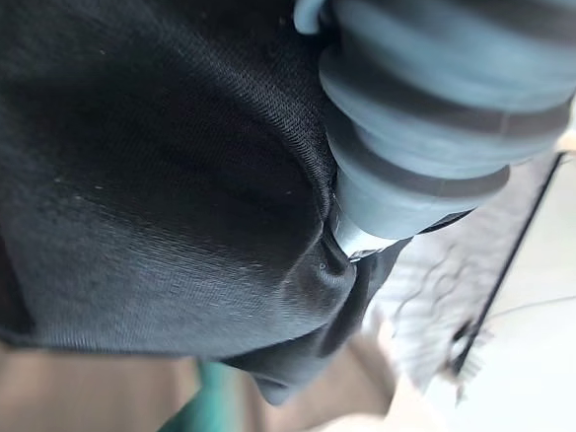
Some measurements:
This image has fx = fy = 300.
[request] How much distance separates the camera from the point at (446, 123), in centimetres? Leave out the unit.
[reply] 7.6
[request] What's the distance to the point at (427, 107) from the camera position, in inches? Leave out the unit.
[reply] 3.0
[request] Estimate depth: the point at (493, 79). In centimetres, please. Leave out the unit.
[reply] 6.7
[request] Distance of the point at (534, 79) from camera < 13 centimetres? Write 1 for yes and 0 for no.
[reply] 1
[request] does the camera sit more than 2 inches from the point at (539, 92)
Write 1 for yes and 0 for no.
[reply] 1
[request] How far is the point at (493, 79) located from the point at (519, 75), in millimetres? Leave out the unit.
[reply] 5
